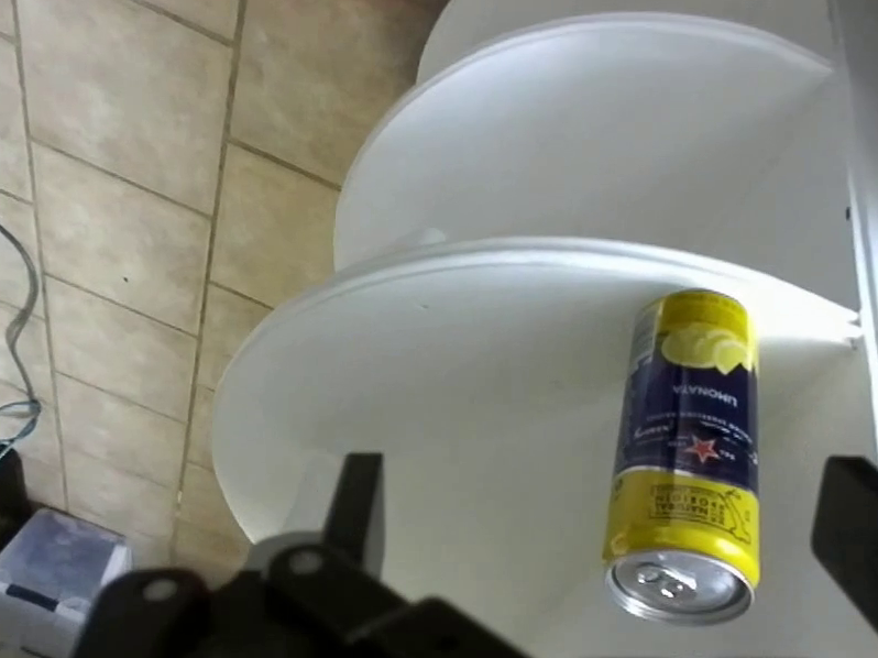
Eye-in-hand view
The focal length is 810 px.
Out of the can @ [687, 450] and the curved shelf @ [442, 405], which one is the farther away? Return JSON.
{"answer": "curved shelf"}
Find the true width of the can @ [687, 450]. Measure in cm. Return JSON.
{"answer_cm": 5.4}
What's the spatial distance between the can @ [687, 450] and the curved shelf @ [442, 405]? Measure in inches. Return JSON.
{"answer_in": 7.9}
